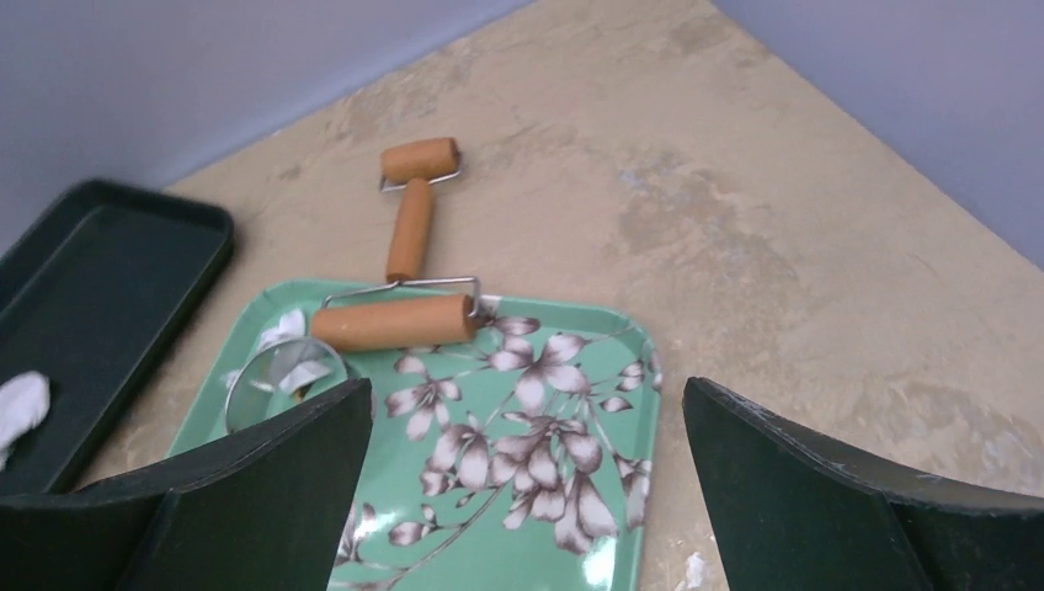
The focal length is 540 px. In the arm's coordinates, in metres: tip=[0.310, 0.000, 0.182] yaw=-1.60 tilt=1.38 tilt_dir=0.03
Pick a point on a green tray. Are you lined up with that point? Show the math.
Green tray: pixel (501, 493)
Spot straight below the gripper: (610, 511)
Offset right in the image ~ -0.060 m
Offset up in the image ~ 0.012 m
Image right, in the arm's axes = (cos(yaw), sin(yaw)) = (cos(-1.60), sin(-1.60)) = (-0.029, -1.000)
Image up, in the arm's axes = (-sin(yaw), cos(yaw)) = (1.000, -0.029)
Move = offset right * image right + offset up * image up = -0.060 * (-0.029, -1.000) + 0.012 * (1.000, -0.029) = (0.014, 0.060) m
Target = tip + move = (0.310, 0.000) + (0.014, 0.060) = (0.324, 0.060) m
Distance to move = sqrt(0.014**2 + 0.060**2) = 0.062 m
Lined up (within 0.02 m)? 0.062 >= 0.02, so no
